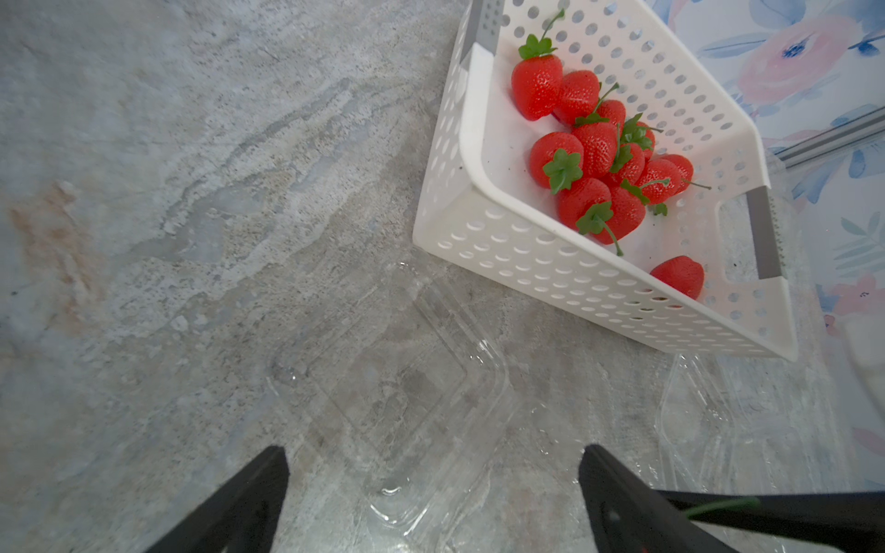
[request] Where does the red strawberry at <680, 271> sit, left or right, with respect to the gripper?
[reply] right
[request] Which direction, left or right, aligns the end effector with the white basket at <486, 223>?
[reply] right
[request] Please estimate how far the red strawberry at <680, 271> lies ahead of the gripper tips along its pointing axis. (Unit: cm) Write numbers in words.
[reply] nineteen centimetres
[request] What's the along-axis gap between the gripper tips and the white basket at <486, 223> (cm)? Write numbers in words.
[reply] seven centimetres
